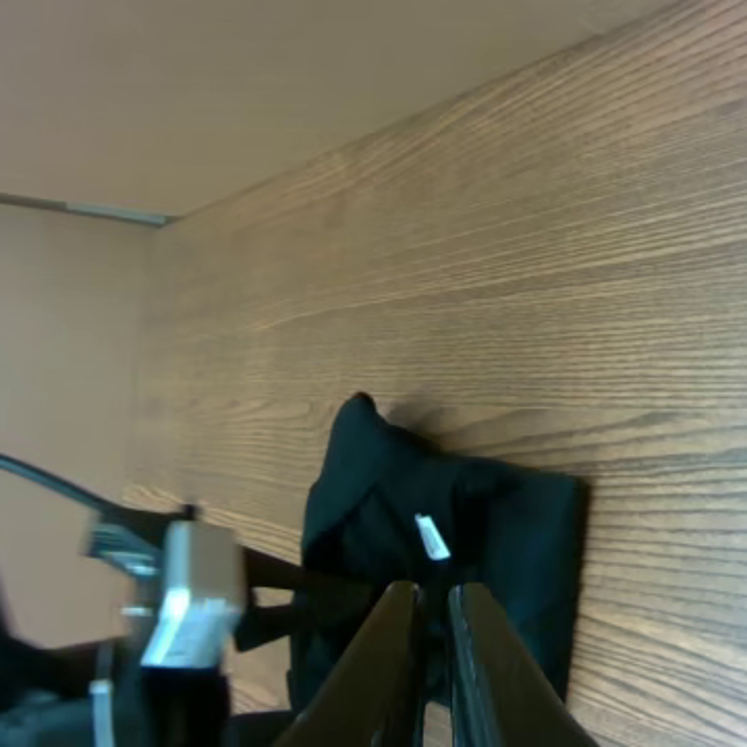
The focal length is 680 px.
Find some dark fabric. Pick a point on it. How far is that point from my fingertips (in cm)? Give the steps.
Where the fingertips would meet: at (432, 618), depth ~ 9.5 cm
Dark fabric: at (507, 509), depth ~ 42.0 cm
Ahead = object depth - fingertip depth = 42.0 - 9.5 = 32.5 cm
Right of the fingertips ~ 4.6 cm
Down from the fingertips ~ 5.1 cm
Straight-line distance = sqrt(ahead**2 + right**2 + down**2) = sqrt(32.5**2 + 4.6**2 + 5.1**2) = 33.2 cm
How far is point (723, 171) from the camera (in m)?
0.383
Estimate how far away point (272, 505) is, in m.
0.681
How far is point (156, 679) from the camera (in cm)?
27.2
